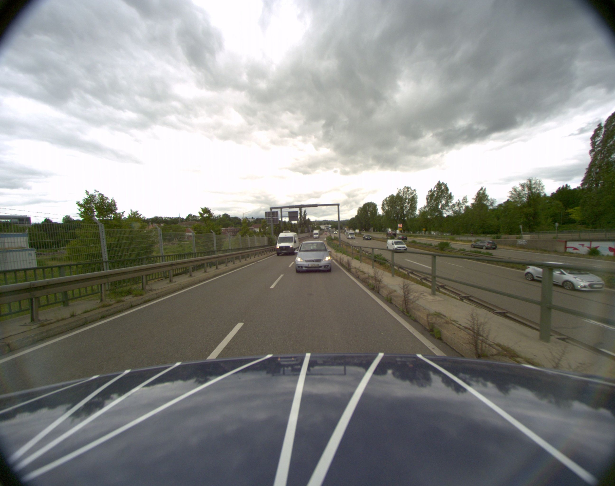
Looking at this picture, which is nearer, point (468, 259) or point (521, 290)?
point (521, 290)

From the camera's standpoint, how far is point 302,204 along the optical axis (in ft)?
117

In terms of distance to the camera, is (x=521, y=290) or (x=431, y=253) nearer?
(x=521, y=290)

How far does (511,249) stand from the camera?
3459 centimetres

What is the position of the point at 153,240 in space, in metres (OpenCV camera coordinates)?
(-6.78, -0.19, 9.41)

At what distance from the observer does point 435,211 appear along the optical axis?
77639mm

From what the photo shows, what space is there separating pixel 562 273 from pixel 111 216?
86.3 feet

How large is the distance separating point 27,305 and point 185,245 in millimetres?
6858

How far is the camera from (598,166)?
35.0 metres

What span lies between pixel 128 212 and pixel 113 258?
230cm

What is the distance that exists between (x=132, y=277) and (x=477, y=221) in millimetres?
78354

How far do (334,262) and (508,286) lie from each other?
11926 millimetres

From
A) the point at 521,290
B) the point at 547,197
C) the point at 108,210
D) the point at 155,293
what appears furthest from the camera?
the point at 547,197

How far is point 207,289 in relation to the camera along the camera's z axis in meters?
8.15

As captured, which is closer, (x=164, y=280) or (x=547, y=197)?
(x=164, y=280)

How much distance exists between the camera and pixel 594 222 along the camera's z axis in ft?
120

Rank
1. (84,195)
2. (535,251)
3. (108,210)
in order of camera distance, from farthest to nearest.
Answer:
(535,251) > (108,210) > (84,195)

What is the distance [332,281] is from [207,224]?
1186cm

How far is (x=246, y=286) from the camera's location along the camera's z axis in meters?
8.38

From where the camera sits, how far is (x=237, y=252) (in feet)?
56.2

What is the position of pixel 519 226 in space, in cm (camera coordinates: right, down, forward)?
(5132, -465, 5246)

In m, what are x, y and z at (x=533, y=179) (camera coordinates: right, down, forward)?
(48.30, -14.16, 46.42)

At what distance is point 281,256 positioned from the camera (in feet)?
77.6
